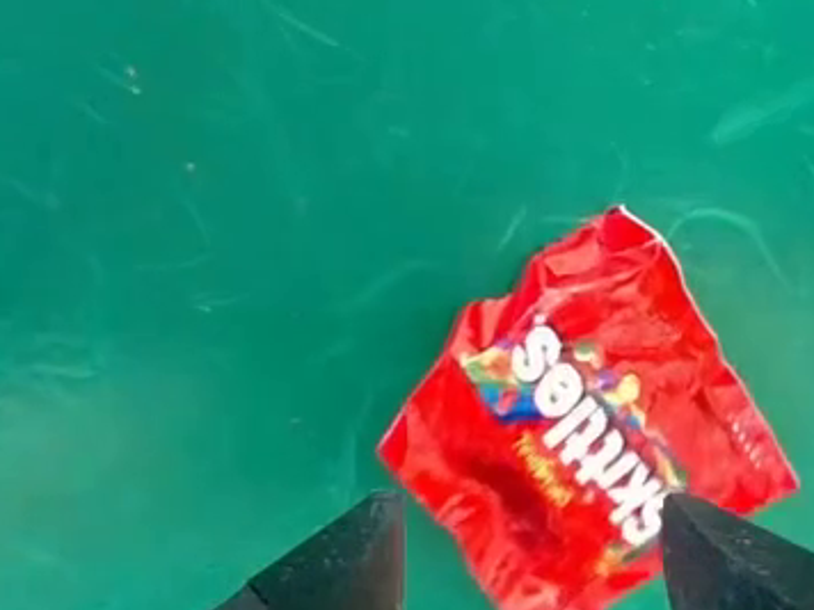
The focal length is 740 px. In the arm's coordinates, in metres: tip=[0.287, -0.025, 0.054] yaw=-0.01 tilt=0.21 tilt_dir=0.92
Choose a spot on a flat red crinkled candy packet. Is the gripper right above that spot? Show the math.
Flat red crinkled candy packet: at (588, 423)
Spot straight below the gripper: (491, 448)
Offset right in the image ≈ 0.021 m
Offset up in the image ≈ 0.004 m
Image right, in the arm's axes = (cos(yaw), sin(yaw)) = (cos(-0.01), sin(-0.01)) = (1.000, -0.010)
Image up, in the arm's axes = (-sin(yaw), cos(yaw)) = (0.010, 1.000)
Move = offset right × image right + offset up × image up = 0.021 × (1.000, -0.010) + 0.004 × (0.010, 1.000) = (0.021, 0.004) m
Target = tip + move = (0.287, -0.025) + (0.021, 0.004) = (0.308, -0.021) m
Length of the move = √(0.021² + 0.004²) = 0.021 m
Lined up (within 0.02 m)? 0.021 ≥ 0.02, so no
